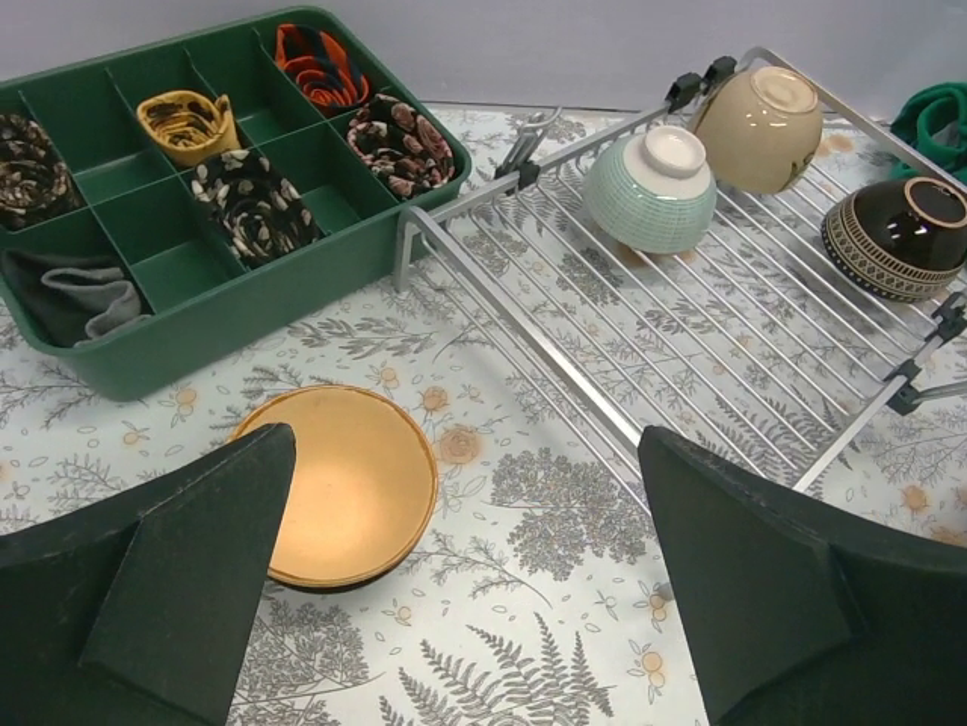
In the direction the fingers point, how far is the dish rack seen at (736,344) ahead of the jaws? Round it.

0.25 metres

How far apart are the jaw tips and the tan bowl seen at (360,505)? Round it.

0.23 metres

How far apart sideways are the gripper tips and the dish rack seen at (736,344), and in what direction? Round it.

0.22 metres right

